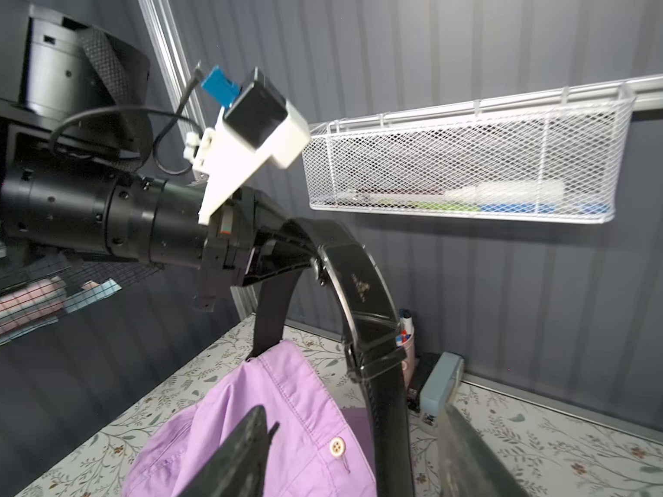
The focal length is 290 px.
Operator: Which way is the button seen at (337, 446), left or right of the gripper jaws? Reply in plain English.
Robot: Relative to my fingers, the button seen at (337, 446) is on my left.
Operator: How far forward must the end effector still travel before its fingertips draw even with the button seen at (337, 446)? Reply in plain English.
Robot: Counting only the direction the gripper points, the button seen at (337, 446) is ahead of the jaw tips by 85 millimetres.
